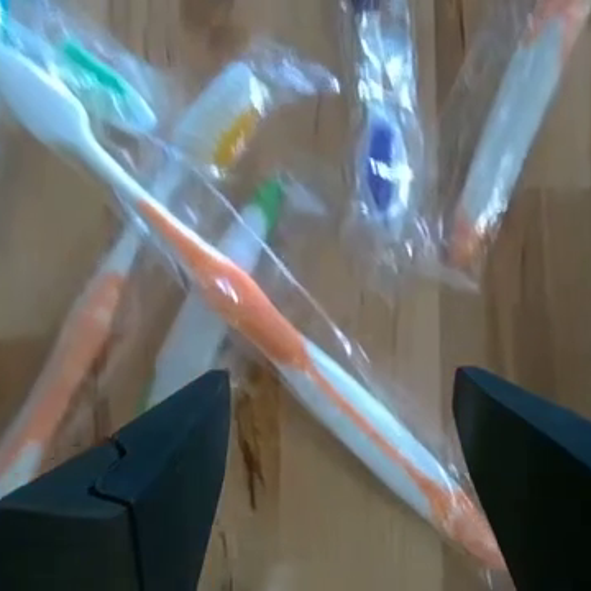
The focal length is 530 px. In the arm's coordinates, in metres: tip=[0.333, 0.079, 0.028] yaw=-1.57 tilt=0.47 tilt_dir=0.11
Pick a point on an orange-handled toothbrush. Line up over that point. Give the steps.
Orange-handled toothbrush: at (258, 320)
Going straight down, the gripper lands at: (349, 378)
Offset right in the picture ≈ -0.023 m
Offset up in the picture ≈ 0.014 m
Picture right, in the arm's axes = (cos(yaw), sin(yaw)) = (cos(-1.57), sin(-1.57)) = (0.001, -1.000)
Picture up, in the arm's axes = (-sin(yaw), cos(yaw)) = (1.000, 0.001)
Move = offset right * picture right + offset up * picture up = -0.023 * (0.001, -1.000) + 0.014 * (1.000, 0.001) = (0.014, 0.023) m
Target = tip + move = (0.333, 0.079) + (0.014, 0.023) = (0.347, 0.102) m
Length of the move = sqrt(0.014^2 + 0.023^2) = 0.027 m
Lined up before moving (within 0.02 m)? 0.027 >= 0.02, so no
